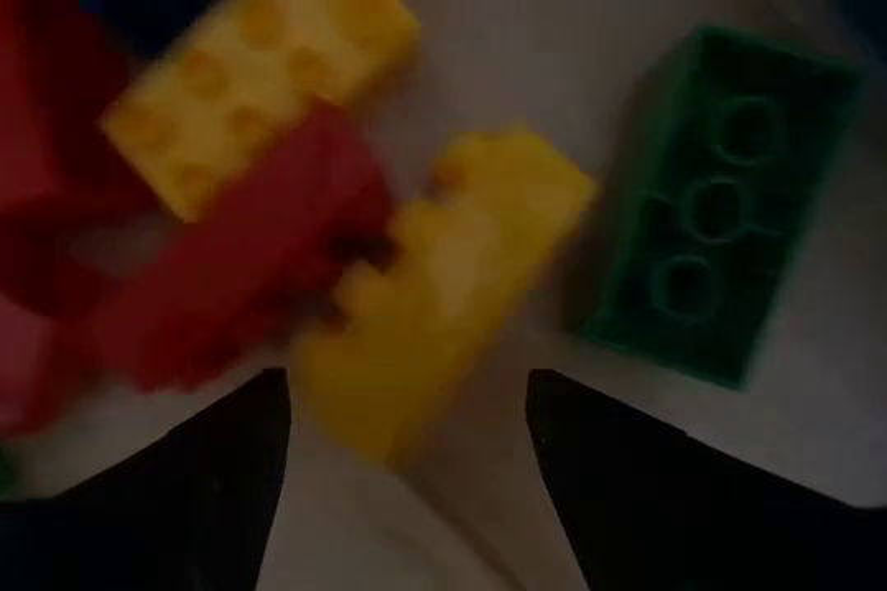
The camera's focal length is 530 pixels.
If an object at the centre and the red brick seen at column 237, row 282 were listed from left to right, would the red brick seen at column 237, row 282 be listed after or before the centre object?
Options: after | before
before
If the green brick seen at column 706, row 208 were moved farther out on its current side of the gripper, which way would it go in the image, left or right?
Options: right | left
right
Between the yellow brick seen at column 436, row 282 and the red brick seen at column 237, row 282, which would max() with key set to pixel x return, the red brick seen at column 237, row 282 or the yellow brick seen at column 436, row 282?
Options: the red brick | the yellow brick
the yellow brick
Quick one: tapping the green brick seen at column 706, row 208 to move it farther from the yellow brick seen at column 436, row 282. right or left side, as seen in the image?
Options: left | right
left
